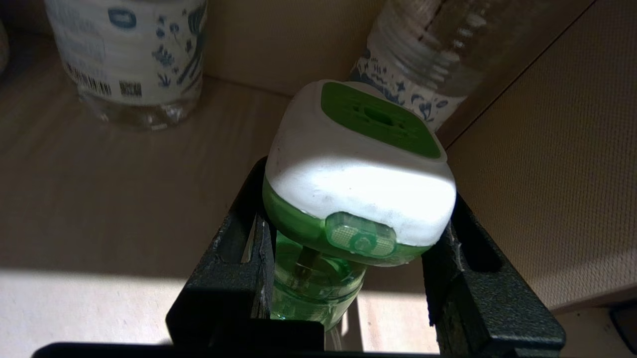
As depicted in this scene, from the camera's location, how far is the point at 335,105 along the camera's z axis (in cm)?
8.2

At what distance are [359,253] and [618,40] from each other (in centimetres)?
16.7

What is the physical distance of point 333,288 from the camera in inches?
3.68

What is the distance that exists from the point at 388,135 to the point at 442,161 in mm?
15

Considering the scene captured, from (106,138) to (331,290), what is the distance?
16.1 centimetres

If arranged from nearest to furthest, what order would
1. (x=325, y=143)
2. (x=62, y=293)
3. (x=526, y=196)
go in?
(x=325, y=143)
(x=62, y=293)
(x=526, y=196)

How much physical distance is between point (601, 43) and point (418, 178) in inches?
6.04

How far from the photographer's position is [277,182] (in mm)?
74

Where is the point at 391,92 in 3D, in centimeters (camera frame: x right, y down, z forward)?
(4.2, -4.9, 18.1)

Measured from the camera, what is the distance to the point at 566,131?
16.3 cm

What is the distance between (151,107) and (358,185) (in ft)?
0.509

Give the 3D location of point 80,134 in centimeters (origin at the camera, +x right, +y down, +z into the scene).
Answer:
(-13.0, -2.5, 17.8)

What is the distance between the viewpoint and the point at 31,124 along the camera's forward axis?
172 mm

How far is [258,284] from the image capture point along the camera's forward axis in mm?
68

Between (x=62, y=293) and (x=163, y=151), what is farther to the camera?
(x=163, y=151)

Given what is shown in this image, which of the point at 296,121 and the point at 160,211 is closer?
the point at 296,121

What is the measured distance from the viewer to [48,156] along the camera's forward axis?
164mm

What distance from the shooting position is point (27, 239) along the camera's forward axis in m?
0.138

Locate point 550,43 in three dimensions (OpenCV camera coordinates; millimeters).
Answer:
(130, -76, 177)

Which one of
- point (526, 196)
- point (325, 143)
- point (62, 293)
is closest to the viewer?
point (325, 143)

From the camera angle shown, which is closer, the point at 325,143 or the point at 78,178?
the point at 325,143

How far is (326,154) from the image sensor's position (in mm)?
69

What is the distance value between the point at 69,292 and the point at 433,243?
14.2cm
